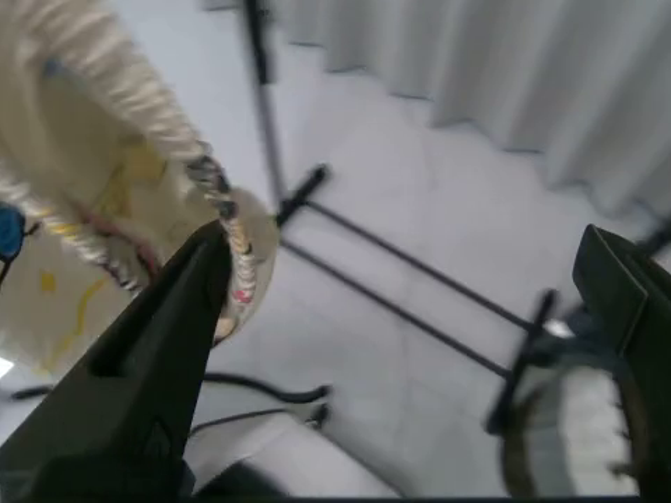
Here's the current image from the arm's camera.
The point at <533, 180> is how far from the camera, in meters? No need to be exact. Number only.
1.31
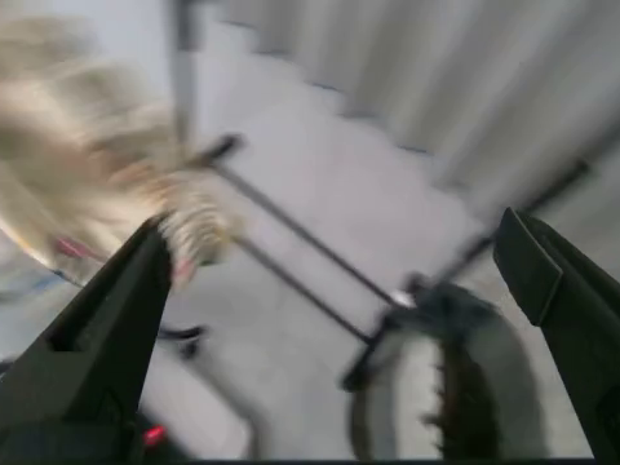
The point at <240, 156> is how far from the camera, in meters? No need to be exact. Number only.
1.32
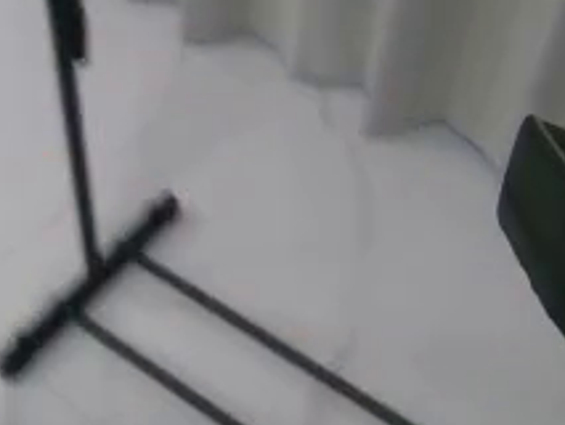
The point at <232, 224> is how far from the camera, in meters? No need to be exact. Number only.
1.42
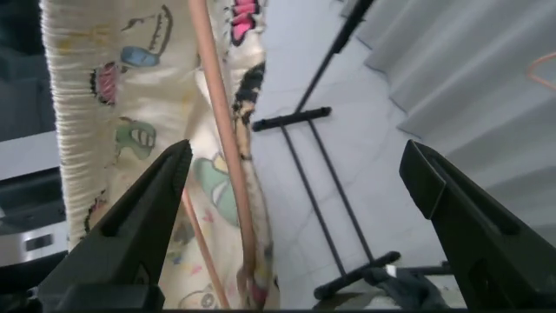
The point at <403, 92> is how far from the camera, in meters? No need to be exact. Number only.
1.43
